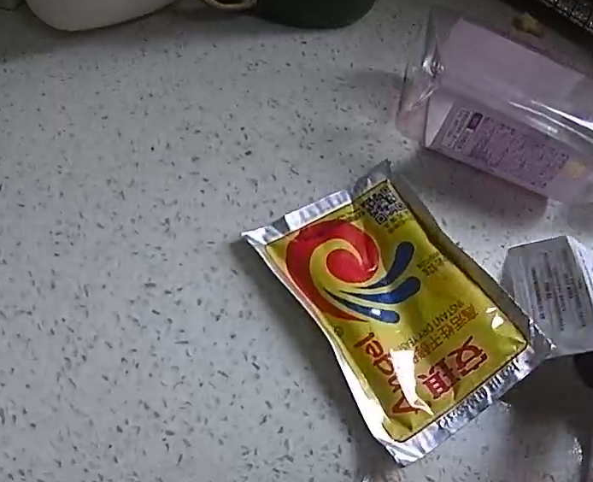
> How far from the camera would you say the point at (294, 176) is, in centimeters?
21.9 cm
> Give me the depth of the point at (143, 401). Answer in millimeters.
160 mm
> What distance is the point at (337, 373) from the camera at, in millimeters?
176 mm
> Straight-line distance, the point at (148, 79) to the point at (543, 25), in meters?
0.293 m
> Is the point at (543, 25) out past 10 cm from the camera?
yes
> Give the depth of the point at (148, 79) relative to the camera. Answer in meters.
0.239 m
